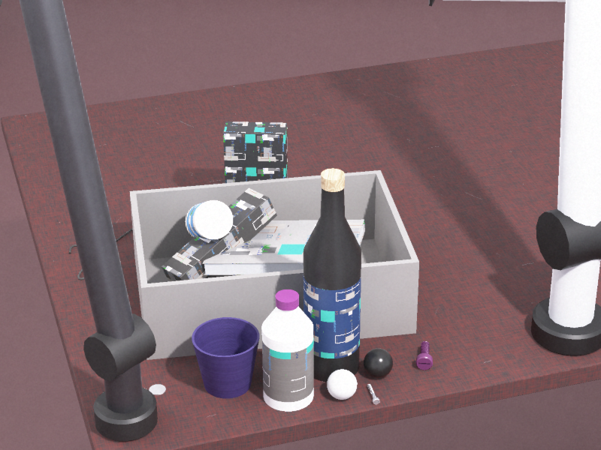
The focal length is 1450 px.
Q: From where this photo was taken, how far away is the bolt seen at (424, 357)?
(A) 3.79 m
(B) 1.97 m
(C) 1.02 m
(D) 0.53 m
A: (B) 1.97 m
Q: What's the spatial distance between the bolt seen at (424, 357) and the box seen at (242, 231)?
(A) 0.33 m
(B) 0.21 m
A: (A) 0.33 m
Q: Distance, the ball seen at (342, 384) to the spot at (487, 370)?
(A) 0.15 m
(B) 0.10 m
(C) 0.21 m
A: (C) 0.21 m
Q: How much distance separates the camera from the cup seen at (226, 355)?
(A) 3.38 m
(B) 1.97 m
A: (B) 1.97 m
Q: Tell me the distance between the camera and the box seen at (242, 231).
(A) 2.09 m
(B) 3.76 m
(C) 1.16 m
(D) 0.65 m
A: (A) 2.09 m
